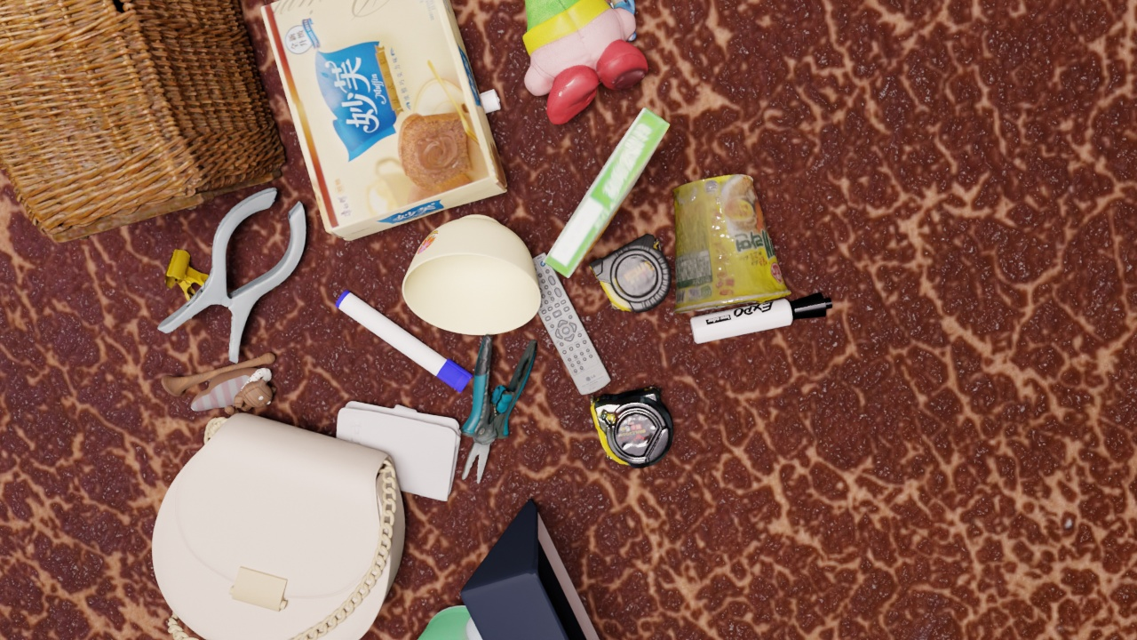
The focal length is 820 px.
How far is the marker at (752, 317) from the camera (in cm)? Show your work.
Opposite edges: (691, 331), (832, 302)
Real size across the line of sight ≈ 13.0 cm
Size in the image = √((832 - 691)² + (331 - 302)²) = 144 px
Depth = focal length × real size / size in the image = 820 × 13.0 / 144 = 74.0 cm
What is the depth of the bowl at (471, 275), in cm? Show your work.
Opposite edges: (401, 288), (539, 288)
Real size across the line of sight ≈ 12.2 cm
Size in the image = 539 - 401 = 138 px
Depth = focal length × real size / size in the image = 820 × 12.2 / 138 = 72.5 cm
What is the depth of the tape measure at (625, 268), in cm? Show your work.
Opposite edges: (605, 294), (667, 262)
Real size across the line of sight ≈ 6.3 cm
Size in the image = √((667 - 605)² + (294 - 262)²) = 70 px
Depth = focal length × real size / size in the image = 820 × 6.3 / 70 = 73.8 cm
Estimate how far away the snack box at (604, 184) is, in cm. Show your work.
Opposite edges: (658, 115), (555, 270)
Real size across the line of sight ≈ 15.1 cm
Size in the image = √((658 - 555)² + (270 - 115)²) = 186 px
Depth = focal length × real size / size in the image = 820 × 15.1 / 186 = 66.6 cm
